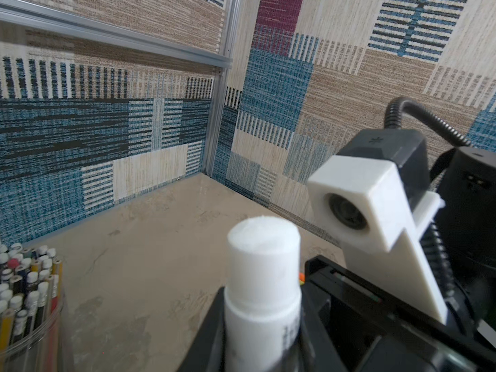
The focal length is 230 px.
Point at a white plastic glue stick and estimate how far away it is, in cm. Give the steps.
Position in the image: (276, 300)
Edge pixels: (224, 298), (301, 298)
Size in pixels = 301 - 224 = 77 px
Physical size ~ 2.2 cm
Distance = focal length * physical size / size in pixels = 230 * 2.2 / 77 = 6.6 cm
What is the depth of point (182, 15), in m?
0.584
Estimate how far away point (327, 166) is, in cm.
10.0
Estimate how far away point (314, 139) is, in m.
0.702
